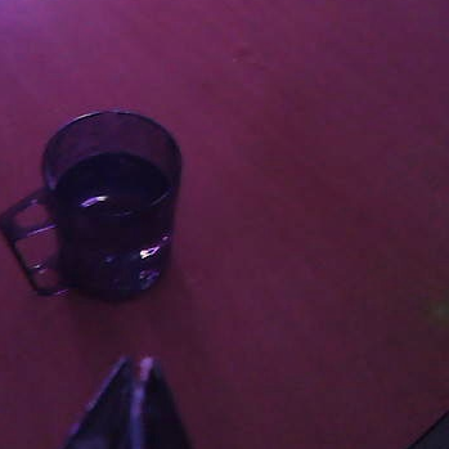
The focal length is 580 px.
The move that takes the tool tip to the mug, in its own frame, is 3.5cm left, 0.8cm up and 14.7cm forward.
